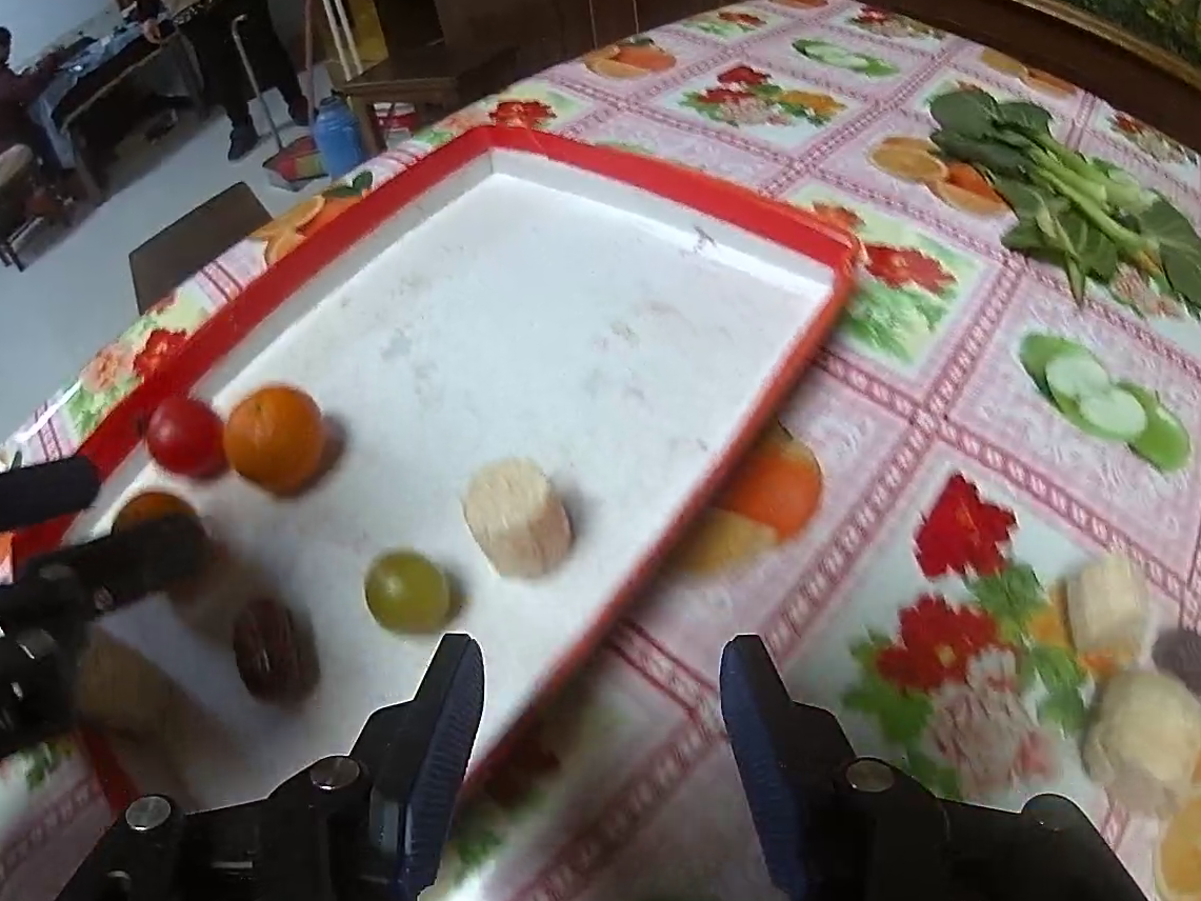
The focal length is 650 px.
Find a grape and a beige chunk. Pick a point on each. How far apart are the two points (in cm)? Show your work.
Grape: pixel (407, 592), depth ≈ 16.0 cm
Beige chunk: pixel (518, 518), depth ≈ 16.2 cm
Gap in the image plane ≈ 3.4 cm
Depth gap = 16.2 - 16.0 = 0.2 cm
Distance = √(gap in the image plane² + depth gap²) = √(3.4² + 0.2²) = 3.4 cm
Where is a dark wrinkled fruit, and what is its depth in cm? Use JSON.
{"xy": [274, 655], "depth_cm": 15.5}
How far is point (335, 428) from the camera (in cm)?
21.9
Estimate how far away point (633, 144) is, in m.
0.316
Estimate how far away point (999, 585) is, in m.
0.163
